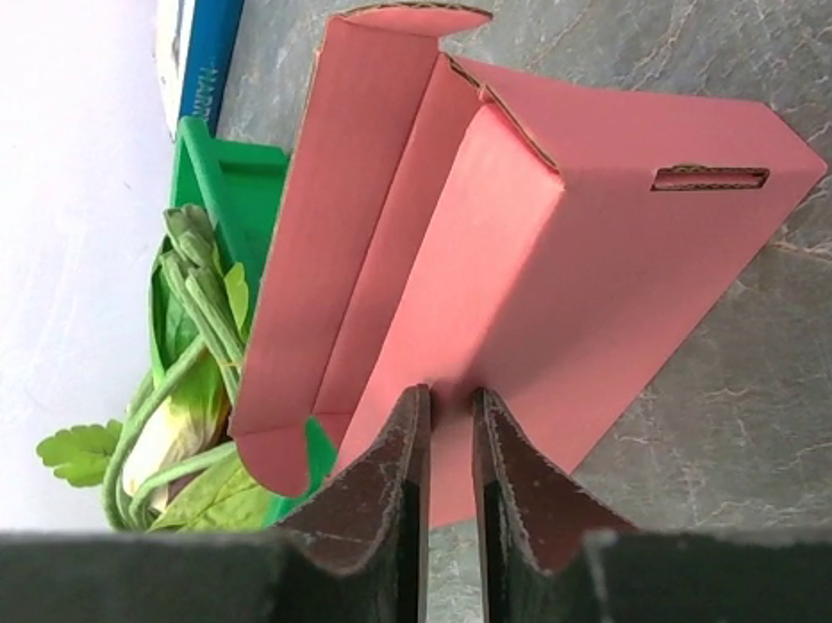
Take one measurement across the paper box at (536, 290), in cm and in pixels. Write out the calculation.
True span: about 10.3 cm
Edges: (280, 226), (690, 329)
Span in pixels = sqrt((690 - 280)^2 + (329 - 226)^2) = 423 px
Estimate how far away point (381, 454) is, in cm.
10.6
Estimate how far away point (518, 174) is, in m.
0.113
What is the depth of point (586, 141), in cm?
11.4
